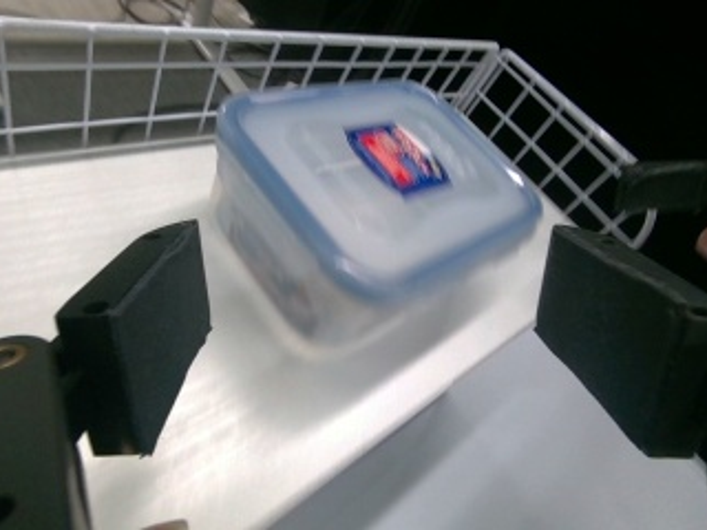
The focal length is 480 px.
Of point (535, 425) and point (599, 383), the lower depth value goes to point (599, 383).
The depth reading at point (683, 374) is 76 mm.
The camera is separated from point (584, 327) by 95 mm.
